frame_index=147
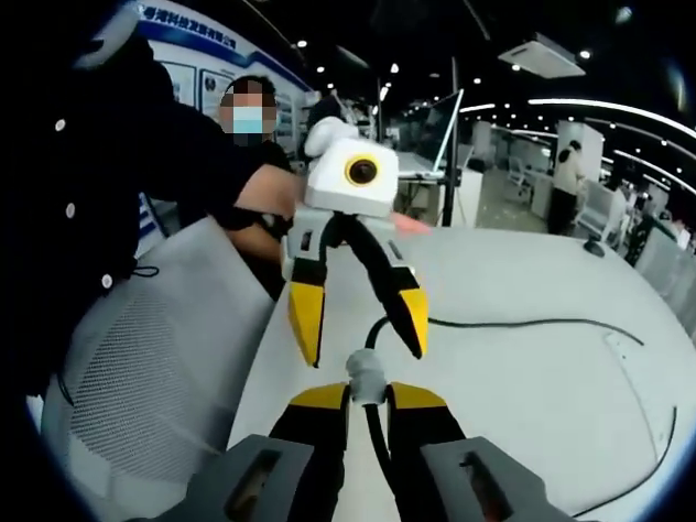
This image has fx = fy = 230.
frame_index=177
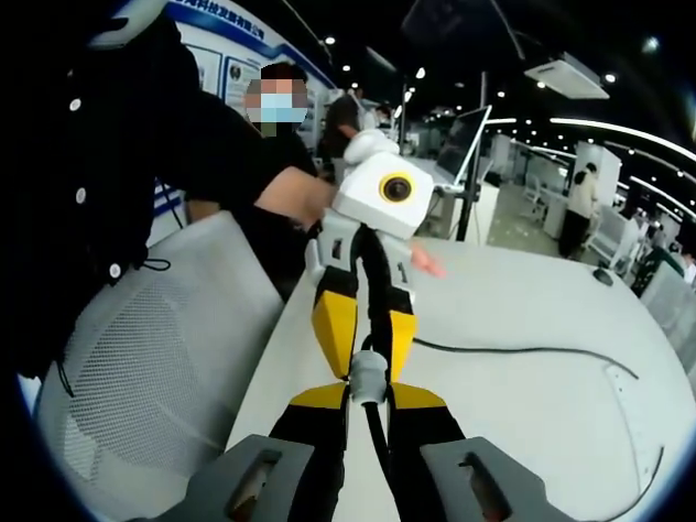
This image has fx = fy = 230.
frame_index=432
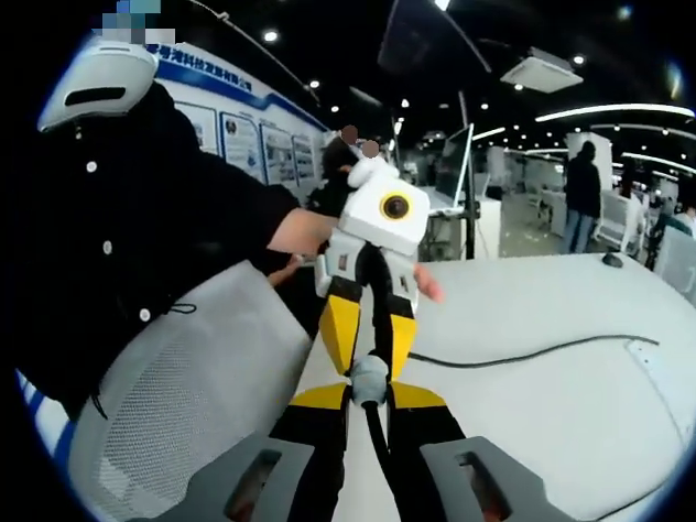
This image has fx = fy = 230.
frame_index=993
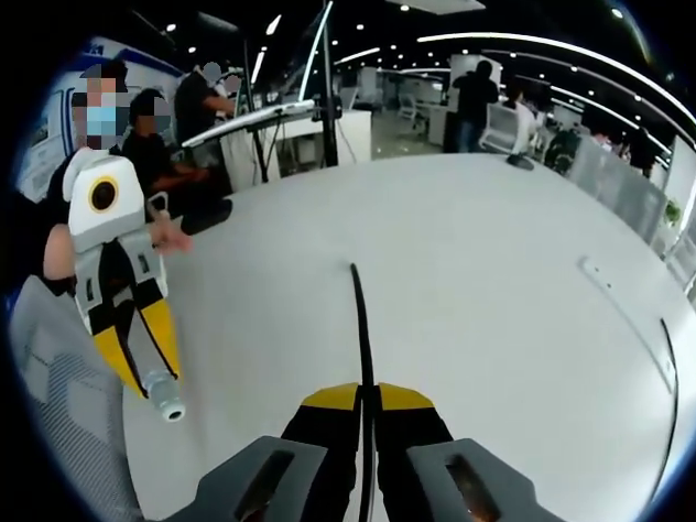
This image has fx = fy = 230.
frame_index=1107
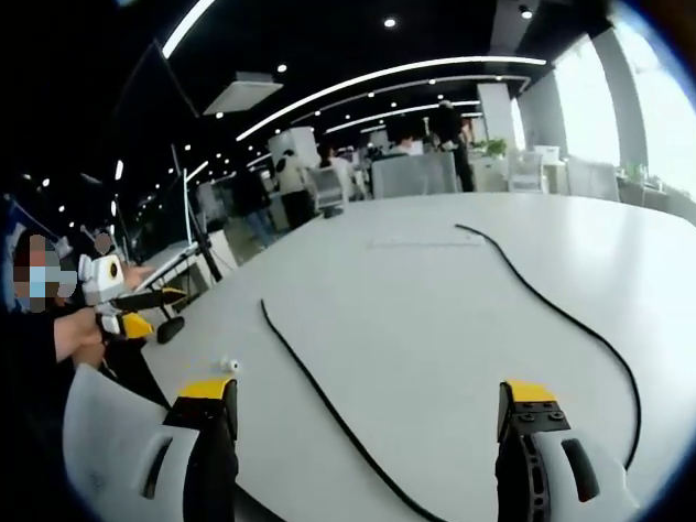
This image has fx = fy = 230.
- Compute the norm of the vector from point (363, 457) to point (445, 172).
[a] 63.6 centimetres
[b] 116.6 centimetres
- [b] 116.6 centimetres
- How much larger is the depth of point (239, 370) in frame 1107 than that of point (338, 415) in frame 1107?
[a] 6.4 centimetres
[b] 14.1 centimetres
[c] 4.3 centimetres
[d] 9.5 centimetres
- [d] 9.5 centimetres
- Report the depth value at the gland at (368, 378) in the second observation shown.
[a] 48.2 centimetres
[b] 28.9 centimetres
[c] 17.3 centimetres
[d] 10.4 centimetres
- [d] 10.4 centimetres
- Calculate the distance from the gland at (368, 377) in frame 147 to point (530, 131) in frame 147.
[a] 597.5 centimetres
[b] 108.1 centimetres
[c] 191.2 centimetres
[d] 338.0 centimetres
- [a] 597.5 centimetres
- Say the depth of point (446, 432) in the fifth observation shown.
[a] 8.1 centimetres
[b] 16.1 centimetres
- [b] 16.1 centimetres
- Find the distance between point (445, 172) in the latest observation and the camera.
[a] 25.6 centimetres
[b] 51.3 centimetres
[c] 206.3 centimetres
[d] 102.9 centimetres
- [d] 102.9 centimetres
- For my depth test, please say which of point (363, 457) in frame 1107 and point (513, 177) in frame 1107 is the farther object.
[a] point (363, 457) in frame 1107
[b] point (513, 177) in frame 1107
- [b] point (513, 177) in frame 1107
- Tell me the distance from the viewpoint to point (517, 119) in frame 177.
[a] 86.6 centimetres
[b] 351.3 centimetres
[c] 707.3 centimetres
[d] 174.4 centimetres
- [b] 351.3 centimetres
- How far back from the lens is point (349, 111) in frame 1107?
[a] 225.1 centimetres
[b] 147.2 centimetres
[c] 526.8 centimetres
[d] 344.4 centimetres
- [c] 526.8 centimetres
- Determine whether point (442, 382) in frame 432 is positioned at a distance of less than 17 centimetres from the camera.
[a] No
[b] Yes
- [a] No
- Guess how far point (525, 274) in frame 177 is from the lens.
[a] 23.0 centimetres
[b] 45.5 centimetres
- [b] 45.5 centimetres
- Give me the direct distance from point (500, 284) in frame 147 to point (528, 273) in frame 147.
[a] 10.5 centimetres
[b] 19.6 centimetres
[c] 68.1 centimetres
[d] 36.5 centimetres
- [a] 10.5 centimetres
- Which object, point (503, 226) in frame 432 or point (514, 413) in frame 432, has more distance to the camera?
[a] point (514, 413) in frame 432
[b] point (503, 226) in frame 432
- [b] point (503, 226) in frame 432
